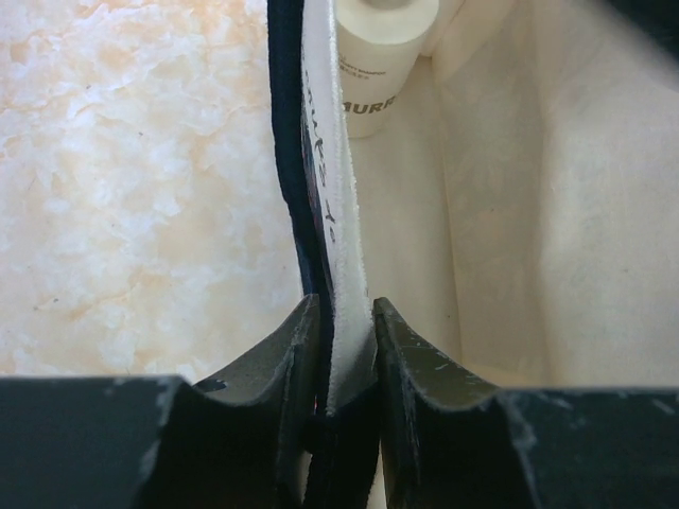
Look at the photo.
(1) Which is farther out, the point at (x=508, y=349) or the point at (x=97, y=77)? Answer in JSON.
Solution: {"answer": "point at (x=97, y=77)"}
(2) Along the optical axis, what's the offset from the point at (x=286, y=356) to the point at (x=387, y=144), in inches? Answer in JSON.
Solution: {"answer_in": 10.5}
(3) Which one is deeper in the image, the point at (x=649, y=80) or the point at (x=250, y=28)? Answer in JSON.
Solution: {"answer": "point at (x=250, y=28)"}
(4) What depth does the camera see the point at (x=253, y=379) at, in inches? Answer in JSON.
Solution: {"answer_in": 3.2}
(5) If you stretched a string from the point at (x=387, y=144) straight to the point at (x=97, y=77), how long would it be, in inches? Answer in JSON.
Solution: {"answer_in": 9.8}
